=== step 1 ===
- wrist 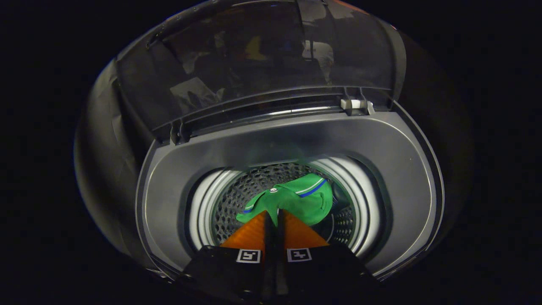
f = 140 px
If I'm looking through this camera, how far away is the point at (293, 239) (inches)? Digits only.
3.1

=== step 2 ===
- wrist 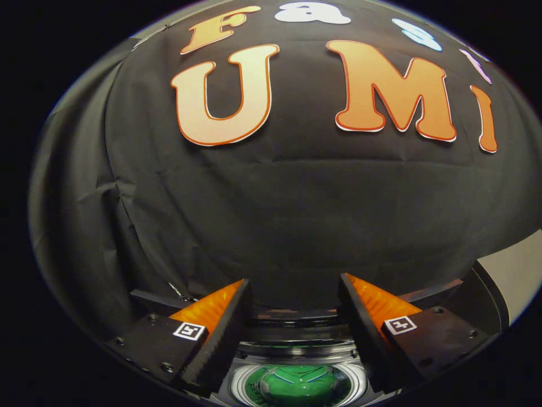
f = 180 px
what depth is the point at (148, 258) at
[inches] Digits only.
21.5

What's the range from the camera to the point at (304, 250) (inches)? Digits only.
19.9

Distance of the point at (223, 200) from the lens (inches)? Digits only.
19.4

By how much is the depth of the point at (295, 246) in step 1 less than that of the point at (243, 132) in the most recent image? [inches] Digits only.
13.0

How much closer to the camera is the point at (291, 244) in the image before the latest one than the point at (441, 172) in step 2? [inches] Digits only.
10.1

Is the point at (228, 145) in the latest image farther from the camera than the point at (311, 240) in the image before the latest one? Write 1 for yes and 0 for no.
1

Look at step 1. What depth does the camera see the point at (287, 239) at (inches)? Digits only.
3.2

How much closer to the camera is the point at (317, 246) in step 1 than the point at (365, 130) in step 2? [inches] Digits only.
10.8

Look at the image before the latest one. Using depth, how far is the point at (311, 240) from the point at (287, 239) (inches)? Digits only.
0.7

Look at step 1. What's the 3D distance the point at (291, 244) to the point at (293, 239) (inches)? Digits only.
0.2

